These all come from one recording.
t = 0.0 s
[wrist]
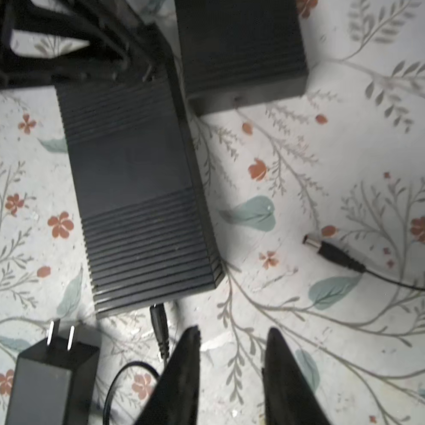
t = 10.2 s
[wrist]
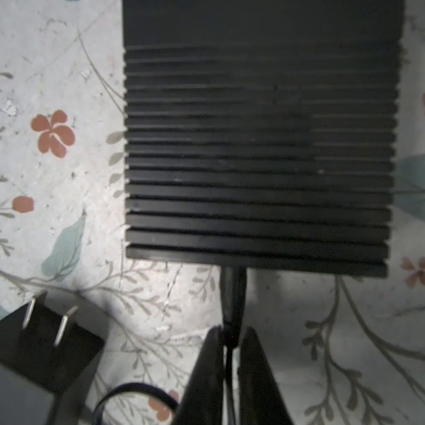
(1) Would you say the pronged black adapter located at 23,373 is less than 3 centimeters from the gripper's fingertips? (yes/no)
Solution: No
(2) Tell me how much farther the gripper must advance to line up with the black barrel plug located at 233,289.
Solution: 0.6 centimeters
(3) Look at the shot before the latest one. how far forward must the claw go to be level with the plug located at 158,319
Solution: 4.9 centimeters
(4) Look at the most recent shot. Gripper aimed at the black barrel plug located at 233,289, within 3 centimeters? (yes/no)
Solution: Yes
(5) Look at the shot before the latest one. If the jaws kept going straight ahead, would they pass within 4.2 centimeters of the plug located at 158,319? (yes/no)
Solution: No
